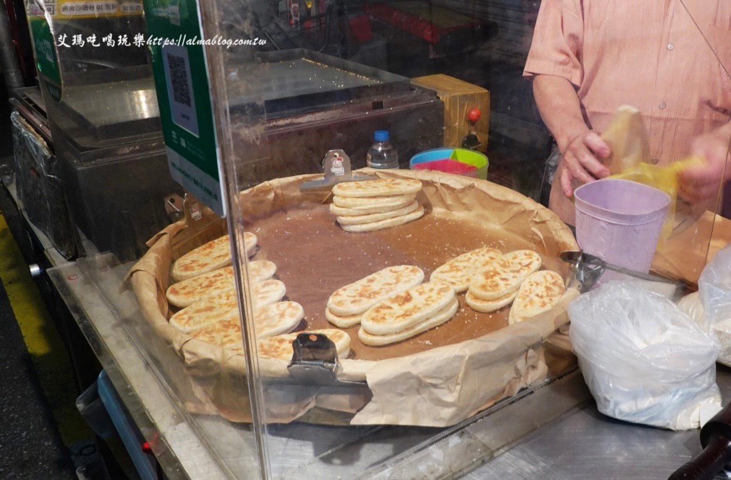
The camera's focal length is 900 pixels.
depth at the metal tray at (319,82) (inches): 84.0
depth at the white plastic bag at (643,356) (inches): 50.5
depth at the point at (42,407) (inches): 101.7
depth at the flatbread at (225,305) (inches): 47.8
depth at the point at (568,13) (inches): 63.3
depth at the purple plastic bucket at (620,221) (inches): 57.6
